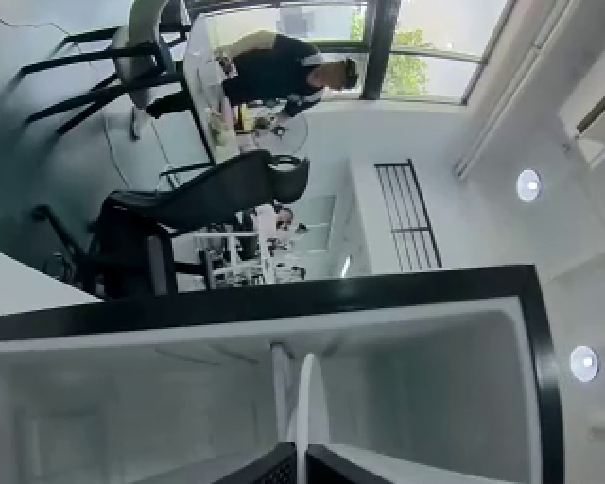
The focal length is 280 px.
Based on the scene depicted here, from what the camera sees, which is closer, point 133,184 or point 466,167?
point 133,184

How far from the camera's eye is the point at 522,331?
145mm

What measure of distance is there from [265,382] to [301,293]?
0.212 m

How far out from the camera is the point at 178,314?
0.148 m

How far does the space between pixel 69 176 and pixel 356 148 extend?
431.4 cm

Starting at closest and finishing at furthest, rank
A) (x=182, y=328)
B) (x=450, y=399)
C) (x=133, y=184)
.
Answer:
(x=182, y=328)
(x=450, y=399)
(x=133, y=184)

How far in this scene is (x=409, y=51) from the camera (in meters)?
3.657

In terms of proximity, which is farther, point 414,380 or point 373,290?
point 414,380

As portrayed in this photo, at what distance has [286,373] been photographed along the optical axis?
174 millimetres

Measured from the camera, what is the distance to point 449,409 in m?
0.202

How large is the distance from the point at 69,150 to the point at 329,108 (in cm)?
367.7

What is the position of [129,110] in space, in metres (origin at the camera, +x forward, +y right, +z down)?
(1.845, -1.200, -0.978)

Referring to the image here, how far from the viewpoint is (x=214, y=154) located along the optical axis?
49.93 inches

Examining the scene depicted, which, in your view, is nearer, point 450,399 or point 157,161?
point 450,399

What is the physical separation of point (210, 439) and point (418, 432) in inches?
9.64

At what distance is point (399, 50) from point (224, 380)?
4.617 metres

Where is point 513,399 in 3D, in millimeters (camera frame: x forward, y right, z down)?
(137, 136, 93)

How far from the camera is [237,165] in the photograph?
914 millimetres

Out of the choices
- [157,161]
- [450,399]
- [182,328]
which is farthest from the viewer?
[157,161]

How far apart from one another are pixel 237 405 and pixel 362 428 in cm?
15.4

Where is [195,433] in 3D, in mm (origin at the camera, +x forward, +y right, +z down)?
(280, -132, 225)

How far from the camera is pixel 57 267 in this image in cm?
103.2

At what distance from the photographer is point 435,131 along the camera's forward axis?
14.926ft
